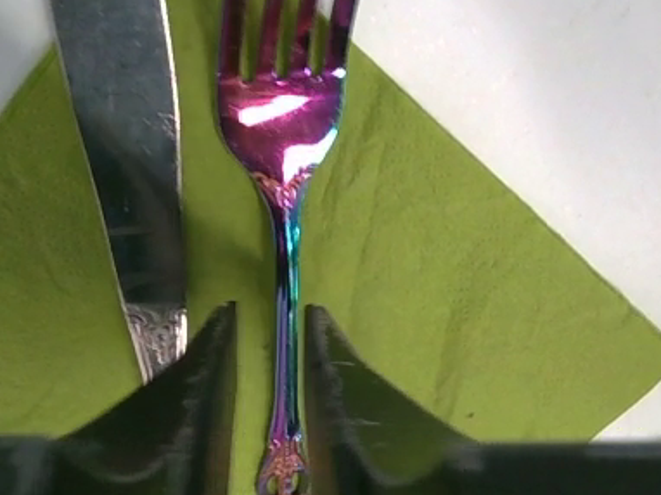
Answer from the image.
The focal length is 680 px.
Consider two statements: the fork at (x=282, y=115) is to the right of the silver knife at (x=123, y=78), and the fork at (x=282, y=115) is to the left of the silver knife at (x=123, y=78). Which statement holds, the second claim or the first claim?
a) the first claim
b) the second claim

a

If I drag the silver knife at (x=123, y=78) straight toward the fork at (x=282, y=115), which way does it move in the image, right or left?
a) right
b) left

a

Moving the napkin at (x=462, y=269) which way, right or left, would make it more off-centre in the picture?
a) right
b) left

a

